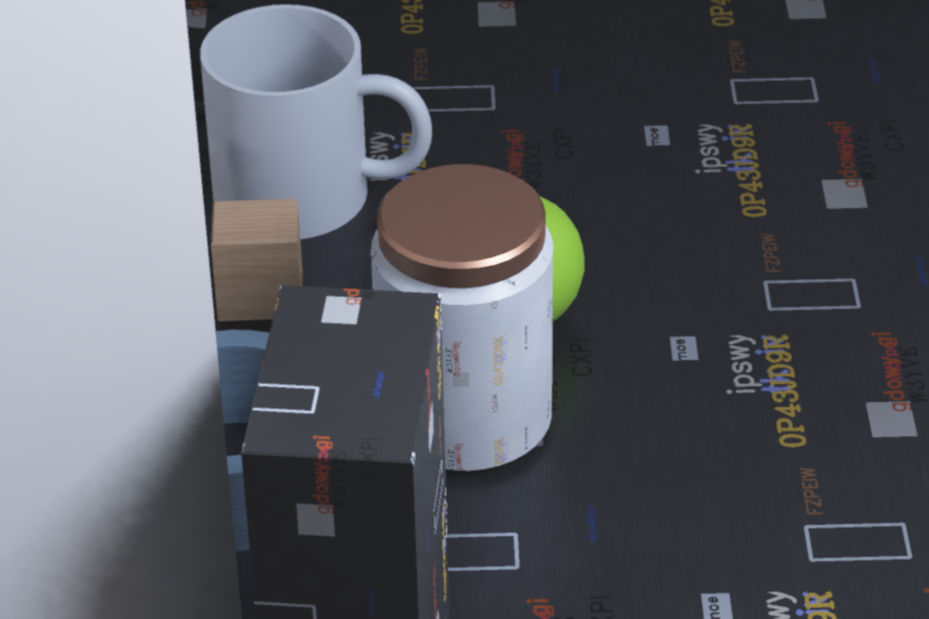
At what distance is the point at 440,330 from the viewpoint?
1.129 m

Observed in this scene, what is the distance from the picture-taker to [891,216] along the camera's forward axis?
145.6cm

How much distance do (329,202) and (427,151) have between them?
57mm

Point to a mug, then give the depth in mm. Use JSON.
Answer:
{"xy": [298, 125], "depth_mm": 1403}

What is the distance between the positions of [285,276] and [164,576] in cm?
24.8

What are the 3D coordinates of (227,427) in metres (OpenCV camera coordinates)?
(-0.113, 0.057, 1.337)

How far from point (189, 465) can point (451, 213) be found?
0.617 ft

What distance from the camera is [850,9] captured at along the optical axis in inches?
63.19

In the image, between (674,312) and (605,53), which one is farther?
(605,53)

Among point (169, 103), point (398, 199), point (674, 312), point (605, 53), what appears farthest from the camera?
point (605, 53)

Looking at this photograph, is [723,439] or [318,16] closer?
[723,439]

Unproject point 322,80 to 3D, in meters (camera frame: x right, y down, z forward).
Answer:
(-0.074, -0.120, 1.473)

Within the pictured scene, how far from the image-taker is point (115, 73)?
1.012m

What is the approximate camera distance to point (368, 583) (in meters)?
1.088

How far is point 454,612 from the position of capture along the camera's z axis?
1.241m

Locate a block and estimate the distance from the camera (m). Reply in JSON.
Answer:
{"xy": [254, 255], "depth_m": 1.371}

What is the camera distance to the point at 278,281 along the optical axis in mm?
1383

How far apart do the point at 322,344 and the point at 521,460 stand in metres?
0.241

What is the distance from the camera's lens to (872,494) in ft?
4.250
